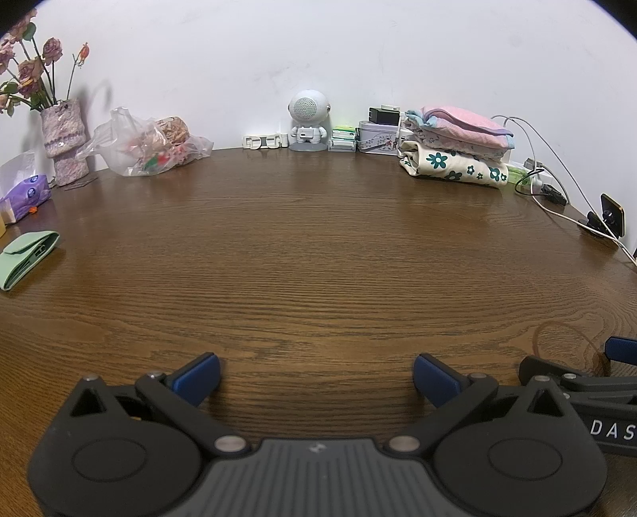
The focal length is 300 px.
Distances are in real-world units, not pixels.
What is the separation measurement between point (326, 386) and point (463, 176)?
42.1 centimetres

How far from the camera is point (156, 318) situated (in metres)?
0.184

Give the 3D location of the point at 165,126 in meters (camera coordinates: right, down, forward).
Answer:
(-0.305, -0.319, 0.467)

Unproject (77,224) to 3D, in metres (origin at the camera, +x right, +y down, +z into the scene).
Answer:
(-0.361, -0.092, 0.323)

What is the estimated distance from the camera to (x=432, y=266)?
0.776 ft

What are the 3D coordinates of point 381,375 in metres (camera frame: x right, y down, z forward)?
(0.034, 0.049, 0.154)

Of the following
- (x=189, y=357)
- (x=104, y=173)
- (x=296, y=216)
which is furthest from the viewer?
(x=104, y=173)

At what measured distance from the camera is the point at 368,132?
536mm

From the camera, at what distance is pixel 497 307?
196mm

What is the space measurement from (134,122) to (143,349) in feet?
1.665

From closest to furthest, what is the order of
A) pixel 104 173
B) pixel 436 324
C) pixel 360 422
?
pixel 360 422, pixel 436 324, pixel 104 173

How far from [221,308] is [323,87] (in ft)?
1.878

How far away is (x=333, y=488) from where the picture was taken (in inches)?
1.77

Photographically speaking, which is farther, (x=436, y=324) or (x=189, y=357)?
(x=436, y=324)

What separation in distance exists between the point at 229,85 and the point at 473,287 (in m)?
0.651

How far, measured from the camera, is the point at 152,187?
1.364 feet

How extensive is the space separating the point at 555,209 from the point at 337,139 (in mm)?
456

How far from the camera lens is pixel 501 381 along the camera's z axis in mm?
145

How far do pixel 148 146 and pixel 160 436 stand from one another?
1.931ft

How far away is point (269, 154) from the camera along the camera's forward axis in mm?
543

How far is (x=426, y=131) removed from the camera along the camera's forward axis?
1.238 ft

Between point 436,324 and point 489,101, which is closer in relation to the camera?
point 436,324

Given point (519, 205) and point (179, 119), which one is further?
point (179, 119)
